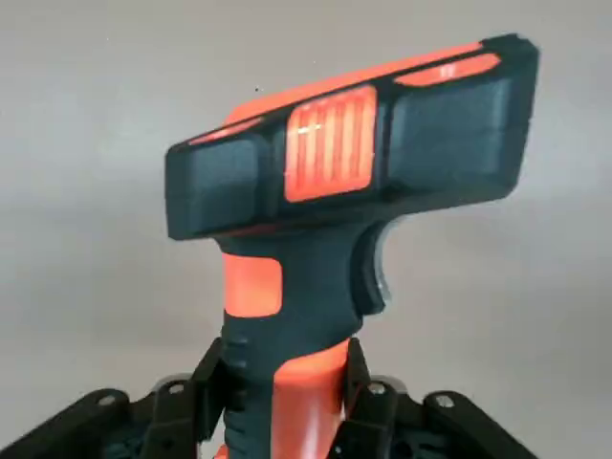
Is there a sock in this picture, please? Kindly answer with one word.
No

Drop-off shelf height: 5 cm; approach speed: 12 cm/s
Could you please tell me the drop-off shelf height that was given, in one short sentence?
The drop-off shelf height given is 5 cm.

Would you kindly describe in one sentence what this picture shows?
A black gripper is holding an orange and black handheld device, which looks like a scanner with a trigger, by its handle in front of a plain grey background.

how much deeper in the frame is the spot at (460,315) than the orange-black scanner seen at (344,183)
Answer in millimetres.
354 mm

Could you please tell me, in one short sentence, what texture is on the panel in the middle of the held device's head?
The panel has raised parallel ridges running across it.

